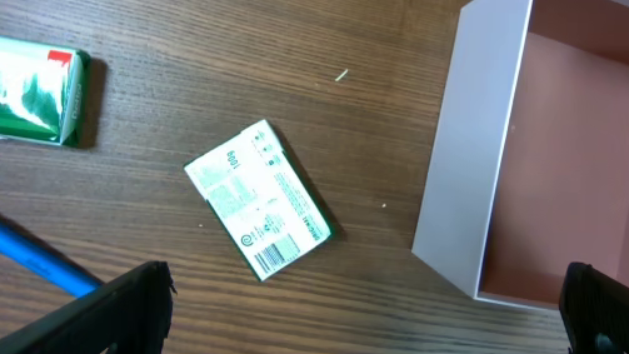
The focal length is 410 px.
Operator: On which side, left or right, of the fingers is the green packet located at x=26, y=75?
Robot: I'd say left.
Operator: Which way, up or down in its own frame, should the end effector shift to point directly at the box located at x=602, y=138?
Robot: You'd move down.
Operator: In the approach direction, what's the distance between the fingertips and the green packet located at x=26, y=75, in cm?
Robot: Something like 14.1 cm.
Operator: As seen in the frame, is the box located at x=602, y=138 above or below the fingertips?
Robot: In the frame, the box located at x=602, y=138 is above the fingertips.
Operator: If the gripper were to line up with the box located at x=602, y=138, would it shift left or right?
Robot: Right for the box located at x=602, y=138.
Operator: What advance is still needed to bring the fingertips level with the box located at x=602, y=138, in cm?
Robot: About 23.5 cm, forward only.
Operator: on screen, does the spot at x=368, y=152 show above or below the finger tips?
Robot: In the photo, the spot at x=368, y=152 is above the finger tips.
